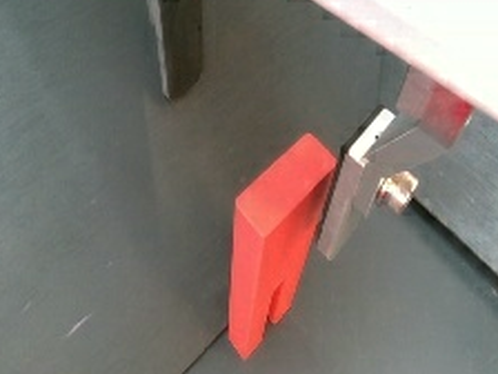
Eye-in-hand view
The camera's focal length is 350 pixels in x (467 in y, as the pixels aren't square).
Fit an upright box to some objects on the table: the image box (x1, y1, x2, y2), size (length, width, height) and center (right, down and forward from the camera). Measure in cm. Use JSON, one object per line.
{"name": "red arch block", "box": [229, 134, 336, 358], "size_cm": [4.1, 1.6, 10.1], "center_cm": [1.1, 3.5, 16.5]}

